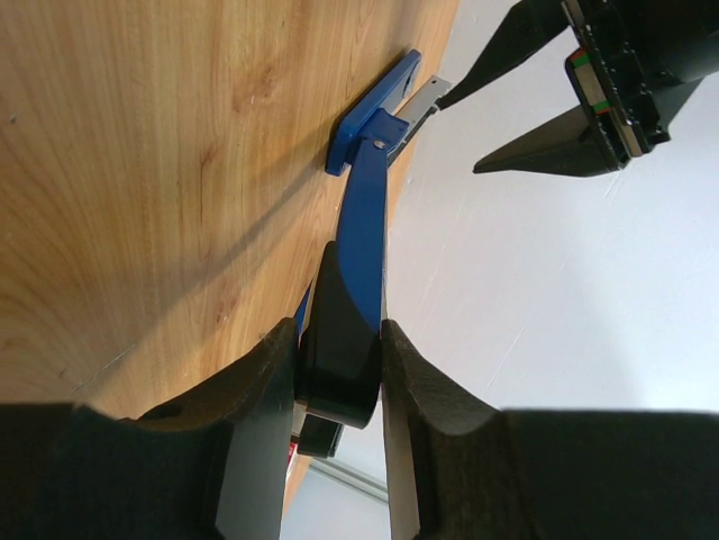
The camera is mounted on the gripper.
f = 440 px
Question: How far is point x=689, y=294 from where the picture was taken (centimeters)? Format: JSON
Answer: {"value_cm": 52.4}

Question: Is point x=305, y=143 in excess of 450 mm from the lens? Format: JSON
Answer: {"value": false}

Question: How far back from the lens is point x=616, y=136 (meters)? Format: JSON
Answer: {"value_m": 0.215}

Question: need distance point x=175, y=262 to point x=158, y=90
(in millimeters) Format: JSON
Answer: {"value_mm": 54}

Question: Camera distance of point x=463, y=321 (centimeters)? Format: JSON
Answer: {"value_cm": 66.3}

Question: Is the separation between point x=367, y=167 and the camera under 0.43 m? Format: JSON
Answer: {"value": true}

